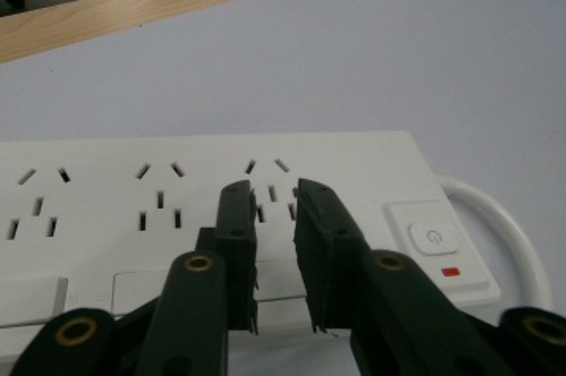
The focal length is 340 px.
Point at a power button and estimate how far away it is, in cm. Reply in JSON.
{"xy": [432, 236], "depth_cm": 13.2}
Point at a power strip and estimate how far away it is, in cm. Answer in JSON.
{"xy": [51, 225], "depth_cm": 12.3}
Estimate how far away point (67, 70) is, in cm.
20.9
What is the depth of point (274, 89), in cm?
21.6
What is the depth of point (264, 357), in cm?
12.4
